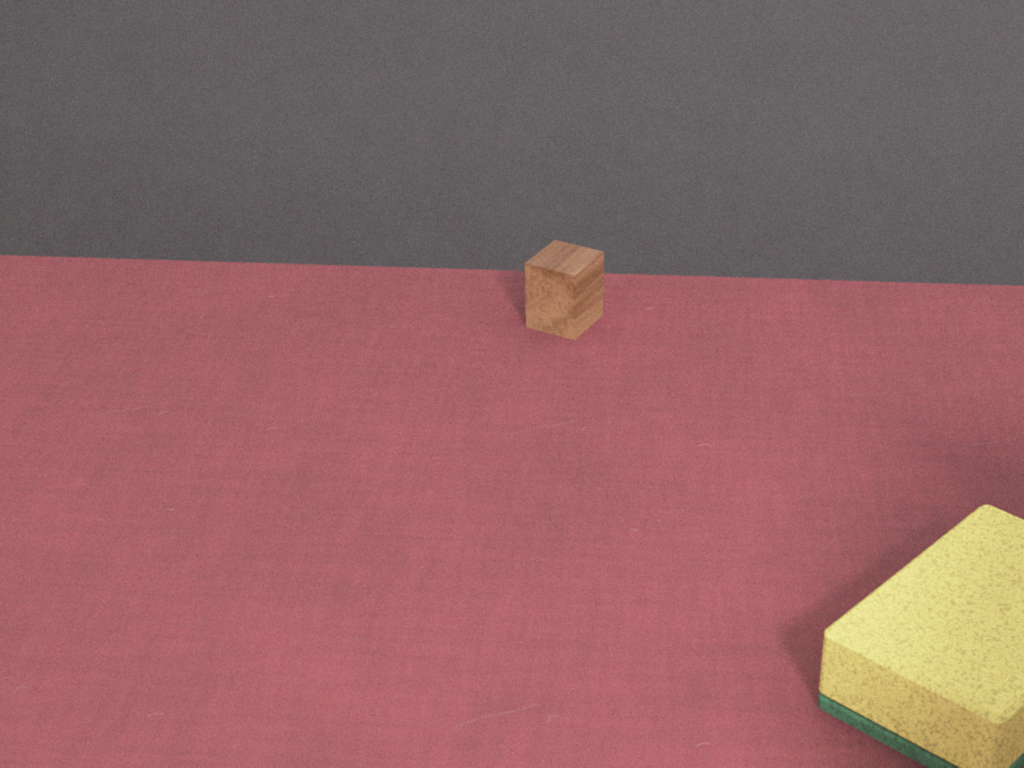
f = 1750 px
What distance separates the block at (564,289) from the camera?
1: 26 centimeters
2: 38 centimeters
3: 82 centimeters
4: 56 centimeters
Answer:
3: 82 centimeters
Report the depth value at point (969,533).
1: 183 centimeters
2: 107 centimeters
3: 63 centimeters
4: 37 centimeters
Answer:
3: 63 centimeters
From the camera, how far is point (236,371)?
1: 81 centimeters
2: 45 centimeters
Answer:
1: 81 centimeters
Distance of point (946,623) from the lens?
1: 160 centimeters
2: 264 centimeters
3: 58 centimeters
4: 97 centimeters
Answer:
3: 58 centimeters
